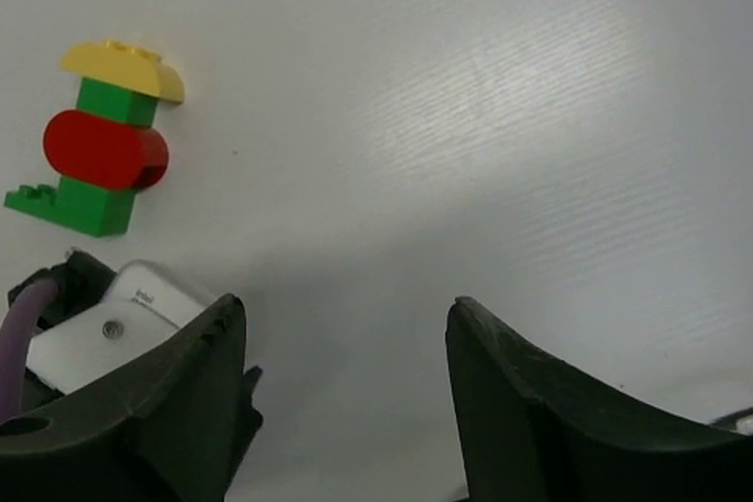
1. Looking at this image, is the yellow lego near 120,65 too wide for a gripper whose fingers open to 1 centimeter? Write 1 for yes and 0 for no.
1
2. Give the horizontal direction the yellow lego near 120,65 has to move in to be centred in the image.
right
3. If the yellow lego near 120,65 had to go to where the green lego near 117,104 is, what would the move be in the camera's left/right, up/down and forward/back directions? Answer in cm.
left 0.2, then down 2.1, then forward 0.2
